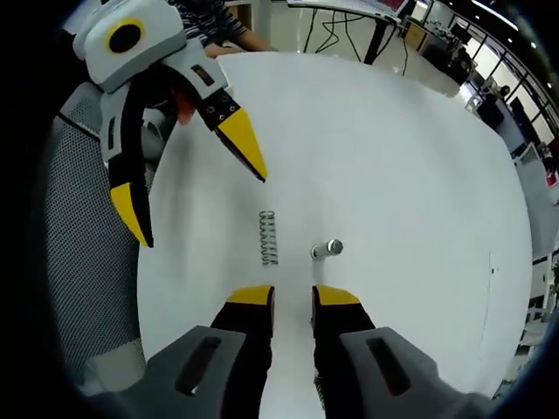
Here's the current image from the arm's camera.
The spot at (x=335, y=106) is at a depth of 25.1cm.
Seen from the camera, of the spot at (x=408, y=329) and the spot at (x=437, y=201) the further one is the spot at (x=437, y=201).
The spot at (x=410, y=148) has a depth from the camera of 23.3cm.
The distance from the camera to the spot at (x=308, y=221) comes out to 18.9cm.
The estimated depth of the spot at (x=251, y=223) from the camera is 18.6cm.
